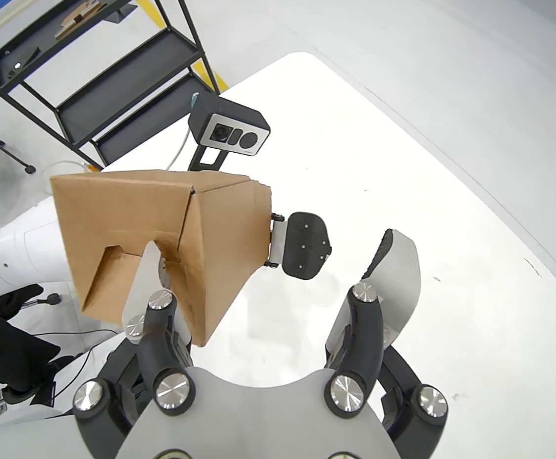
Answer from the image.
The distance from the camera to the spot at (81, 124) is 99.4 cm.
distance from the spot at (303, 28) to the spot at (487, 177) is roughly 146.4 cm
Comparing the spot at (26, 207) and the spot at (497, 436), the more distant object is the spot at (26, 207).
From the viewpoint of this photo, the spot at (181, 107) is 126.3 cm away.
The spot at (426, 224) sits 37.8 cm from the camera.
